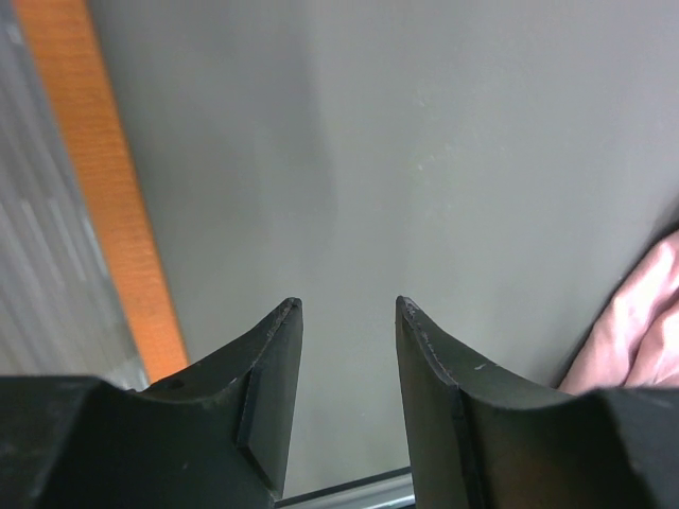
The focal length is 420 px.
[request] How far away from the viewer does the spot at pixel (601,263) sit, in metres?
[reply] 0.274 metres
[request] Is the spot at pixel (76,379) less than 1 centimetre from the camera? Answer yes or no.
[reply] no
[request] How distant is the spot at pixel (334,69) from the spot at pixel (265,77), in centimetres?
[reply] 3.0 centimetres
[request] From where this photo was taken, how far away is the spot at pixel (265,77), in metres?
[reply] 0.176 metres
